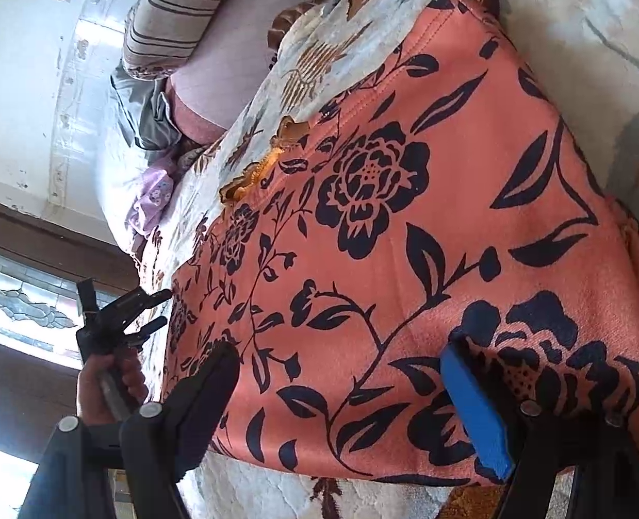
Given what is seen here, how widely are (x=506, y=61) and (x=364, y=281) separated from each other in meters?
0.116

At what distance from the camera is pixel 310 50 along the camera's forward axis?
0.349m

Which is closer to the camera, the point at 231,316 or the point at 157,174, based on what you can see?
the point at 231,316

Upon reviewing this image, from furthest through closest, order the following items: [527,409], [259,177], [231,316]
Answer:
1. [259,177]
2. [231,316]
3. [527,409]

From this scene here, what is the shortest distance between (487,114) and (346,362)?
0.116 meters

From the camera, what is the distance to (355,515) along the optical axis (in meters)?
0.118

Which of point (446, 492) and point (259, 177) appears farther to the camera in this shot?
point (259, 177)

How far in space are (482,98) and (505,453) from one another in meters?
0.123

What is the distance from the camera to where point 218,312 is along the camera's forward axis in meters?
0.269

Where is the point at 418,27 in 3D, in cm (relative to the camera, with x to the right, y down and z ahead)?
(5.8, -14.1, 14.8)

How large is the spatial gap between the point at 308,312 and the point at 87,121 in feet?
3.626

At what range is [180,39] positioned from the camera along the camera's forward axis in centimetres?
42.8

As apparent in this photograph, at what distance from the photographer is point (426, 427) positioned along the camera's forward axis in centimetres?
9.1

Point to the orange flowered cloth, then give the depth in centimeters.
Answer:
(435, 225), 11.4 centimeters

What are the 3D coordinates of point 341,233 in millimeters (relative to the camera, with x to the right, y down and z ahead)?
(11, -13, 161)

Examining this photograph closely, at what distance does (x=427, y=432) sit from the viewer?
90 millimetres

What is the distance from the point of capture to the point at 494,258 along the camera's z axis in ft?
0.295

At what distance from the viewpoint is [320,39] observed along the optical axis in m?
0.338
